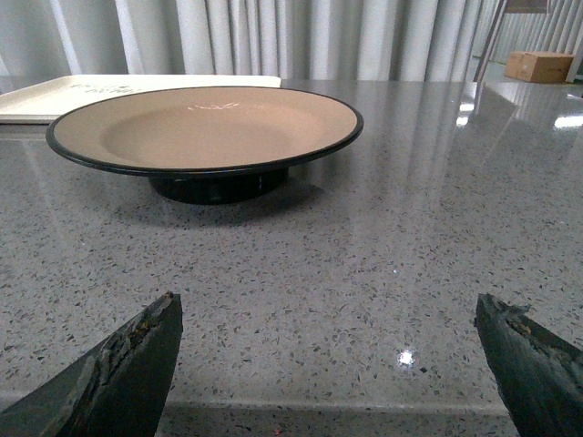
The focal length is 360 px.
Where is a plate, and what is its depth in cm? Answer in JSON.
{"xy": [205, 127], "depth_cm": 33.9}
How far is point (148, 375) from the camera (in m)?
0.082
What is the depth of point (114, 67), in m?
0.721
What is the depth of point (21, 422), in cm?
5.8
